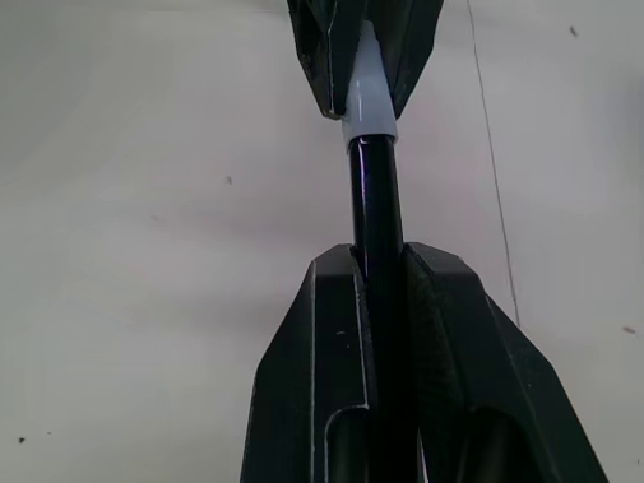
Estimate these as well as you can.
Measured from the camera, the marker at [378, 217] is 9 centimetres away.
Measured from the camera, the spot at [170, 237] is 20 centimetres away.
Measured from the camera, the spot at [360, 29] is 10 centimetres away.
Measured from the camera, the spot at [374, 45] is 10 centimetres away.
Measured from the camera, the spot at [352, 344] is 7 centimetres away.
